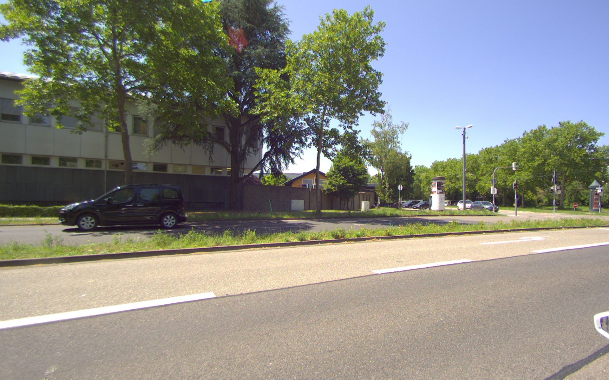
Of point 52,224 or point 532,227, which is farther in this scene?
point 532,227

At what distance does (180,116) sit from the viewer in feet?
51.7

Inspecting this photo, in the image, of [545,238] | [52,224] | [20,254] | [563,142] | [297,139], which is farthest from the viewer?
[563,142]

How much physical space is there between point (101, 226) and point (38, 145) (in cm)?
1493

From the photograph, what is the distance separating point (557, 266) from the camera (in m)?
6.68

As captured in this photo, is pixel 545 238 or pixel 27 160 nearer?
pixel 545 238

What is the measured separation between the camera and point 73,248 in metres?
7.01

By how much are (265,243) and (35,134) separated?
71.5 ft

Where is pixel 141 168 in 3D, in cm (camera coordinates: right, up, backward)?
(-1311, 178, -2475)

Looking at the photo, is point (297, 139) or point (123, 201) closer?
point (123, 201)

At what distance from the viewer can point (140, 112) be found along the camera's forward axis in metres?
24.2

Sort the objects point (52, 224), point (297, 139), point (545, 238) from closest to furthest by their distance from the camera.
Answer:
point (545, 238) → point (52, 224) → point (297, 139)

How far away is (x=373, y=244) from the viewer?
908 centimetres

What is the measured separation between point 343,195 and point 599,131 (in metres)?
53.0

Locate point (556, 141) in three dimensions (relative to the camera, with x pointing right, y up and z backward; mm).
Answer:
(44747, 8832, -55969)

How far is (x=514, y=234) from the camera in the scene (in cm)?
1211

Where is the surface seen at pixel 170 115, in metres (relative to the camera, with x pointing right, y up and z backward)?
(-7.94, 4.28, -18.17)

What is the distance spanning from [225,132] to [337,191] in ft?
44.9

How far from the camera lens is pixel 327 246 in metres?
8.68

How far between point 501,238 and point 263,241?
328 inches

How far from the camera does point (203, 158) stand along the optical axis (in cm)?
2655

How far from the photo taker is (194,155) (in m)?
26.2

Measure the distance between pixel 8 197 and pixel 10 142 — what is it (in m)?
3.53
